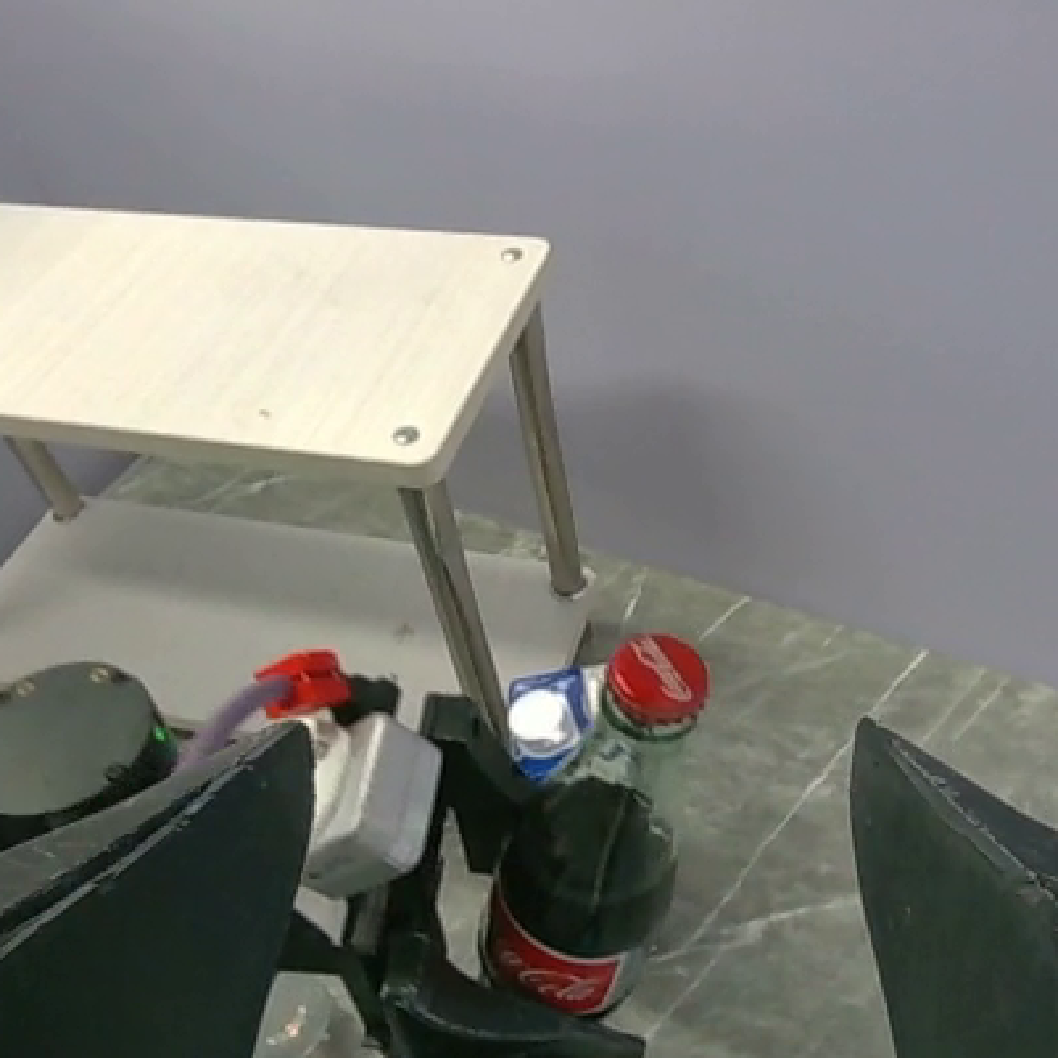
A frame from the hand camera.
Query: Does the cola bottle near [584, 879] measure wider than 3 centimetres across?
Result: Yes
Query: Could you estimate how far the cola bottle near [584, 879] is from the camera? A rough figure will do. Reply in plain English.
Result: 33 centimetres, roughly.
